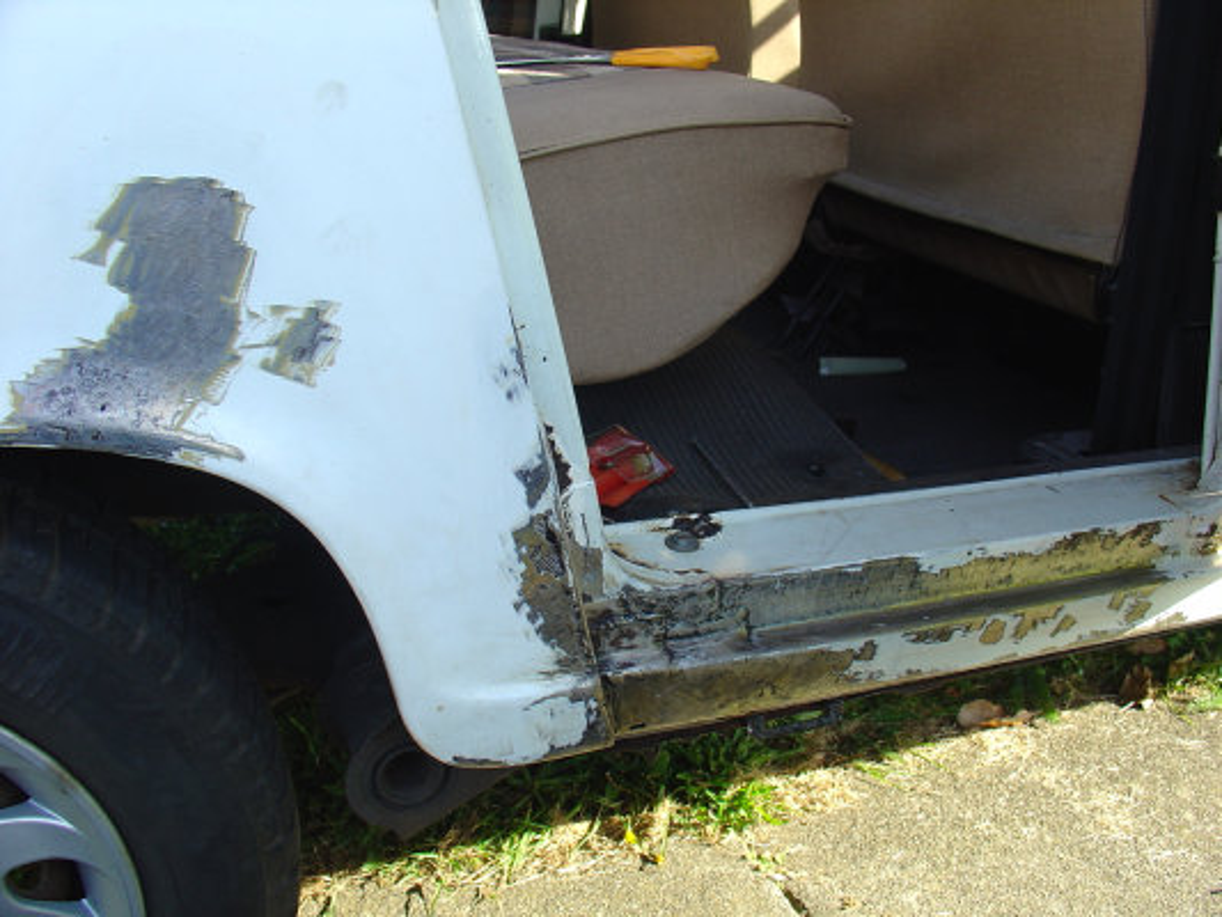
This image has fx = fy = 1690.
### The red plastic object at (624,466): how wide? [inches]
around 4 inches

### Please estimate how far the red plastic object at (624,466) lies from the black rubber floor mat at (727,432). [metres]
around 0.20 metres

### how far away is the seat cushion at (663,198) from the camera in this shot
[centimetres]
around 179 centimetres

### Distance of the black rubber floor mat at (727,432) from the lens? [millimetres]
around 1990 millimetres

